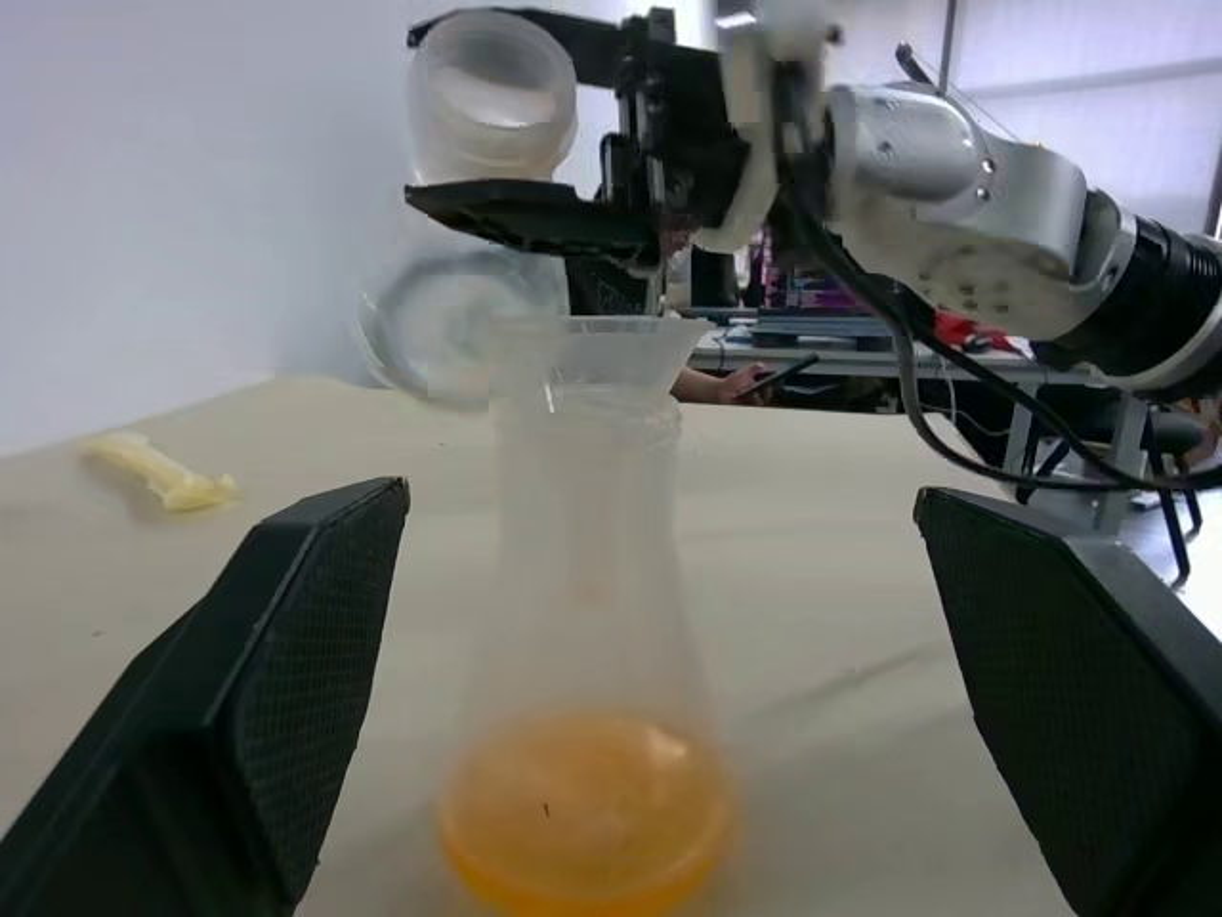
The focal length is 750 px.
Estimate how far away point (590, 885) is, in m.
0.197
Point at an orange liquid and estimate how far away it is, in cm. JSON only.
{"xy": [587, 833], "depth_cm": 21.6}
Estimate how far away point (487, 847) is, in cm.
20.8
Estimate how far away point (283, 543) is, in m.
0.072
